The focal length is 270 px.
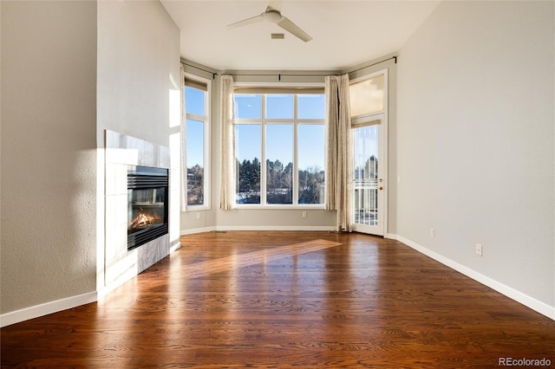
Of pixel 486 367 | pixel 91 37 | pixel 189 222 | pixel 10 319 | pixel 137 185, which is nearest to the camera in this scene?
pixel 486 367

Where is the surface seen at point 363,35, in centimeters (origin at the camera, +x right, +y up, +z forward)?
(133, 229, 420)

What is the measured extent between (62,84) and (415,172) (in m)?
4.31

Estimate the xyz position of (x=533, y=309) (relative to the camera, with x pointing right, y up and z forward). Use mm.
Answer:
(2032, -994, 2156)

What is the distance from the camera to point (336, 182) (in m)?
5.41

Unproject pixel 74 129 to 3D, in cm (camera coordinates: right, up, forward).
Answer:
(-164, 44, 220)

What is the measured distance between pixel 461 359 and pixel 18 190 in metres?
3.12

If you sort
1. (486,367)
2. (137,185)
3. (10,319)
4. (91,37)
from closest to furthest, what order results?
1. (486,367)
2. (10,319)
3. (91,37)
4. (137,185)

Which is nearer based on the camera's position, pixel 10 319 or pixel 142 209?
pixel 10 319

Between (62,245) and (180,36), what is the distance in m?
3.49

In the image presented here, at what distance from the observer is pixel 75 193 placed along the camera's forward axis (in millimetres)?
2213

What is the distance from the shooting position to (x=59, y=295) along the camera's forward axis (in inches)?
84.6

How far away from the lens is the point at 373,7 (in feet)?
11.5

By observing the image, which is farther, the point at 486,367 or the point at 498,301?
the point at 498,301

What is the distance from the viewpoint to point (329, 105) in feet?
17.8

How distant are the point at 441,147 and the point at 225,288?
3065 millimetres

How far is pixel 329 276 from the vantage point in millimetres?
2902

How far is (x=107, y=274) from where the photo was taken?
2.45 m

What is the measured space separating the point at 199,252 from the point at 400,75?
4315mm

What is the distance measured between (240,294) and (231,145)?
3495mm

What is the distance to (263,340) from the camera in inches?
68.4

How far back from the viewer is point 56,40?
212 centimetres

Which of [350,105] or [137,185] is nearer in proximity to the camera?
[137,185]
